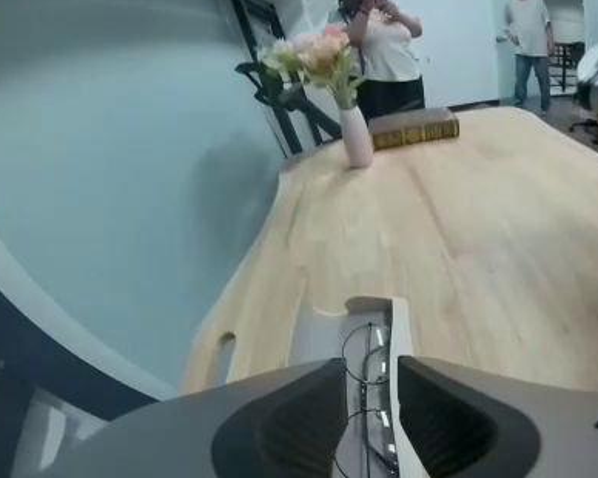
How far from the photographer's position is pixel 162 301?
599 millimetres

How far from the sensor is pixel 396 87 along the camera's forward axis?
1002 mm

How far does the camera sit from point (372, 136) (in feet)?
1.675

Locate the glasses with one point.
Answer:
[367, 401]

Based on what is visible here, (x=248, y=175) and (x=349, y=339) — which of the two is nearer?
(x=349, y=339)

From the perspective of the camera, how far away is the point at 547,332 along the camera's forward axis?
4.26 inches

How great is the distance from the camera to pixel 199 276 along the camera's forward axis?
74.0 centimetres

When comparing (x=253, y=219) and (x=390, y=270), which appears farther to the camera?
(x=253, y=219)

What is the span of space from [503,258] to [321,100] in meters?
2.471

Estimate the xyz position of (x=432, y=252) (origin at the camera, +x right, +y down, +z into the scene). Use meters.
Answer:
(0.150, 0.014, 0.233)

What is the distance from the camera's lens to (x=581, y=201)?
161mm

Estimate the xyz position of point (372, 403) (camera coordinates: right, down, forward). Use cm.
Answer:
(4.6, 12.1, 14.1)

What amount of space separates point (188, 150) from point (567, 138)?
3.640 ft

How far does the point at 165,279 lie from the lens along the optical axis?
0.628 m

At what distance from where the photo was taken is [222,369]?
25.3 cm

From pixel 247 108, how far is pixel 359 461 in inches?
57.12

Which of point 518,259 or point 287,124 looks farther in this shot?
point 287,124

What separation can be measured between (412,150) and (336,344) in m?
0.449
